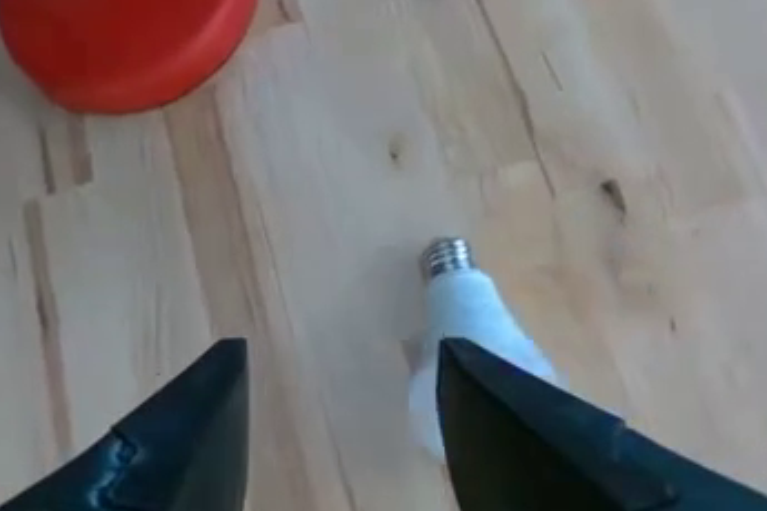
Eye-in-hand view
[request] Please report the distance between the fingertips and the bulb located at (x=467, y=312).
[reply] About 8.3 in.
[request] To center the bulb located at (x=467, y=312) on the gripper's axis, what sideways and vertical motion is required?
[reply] Right by 2.7 in, down by 3.1 in.
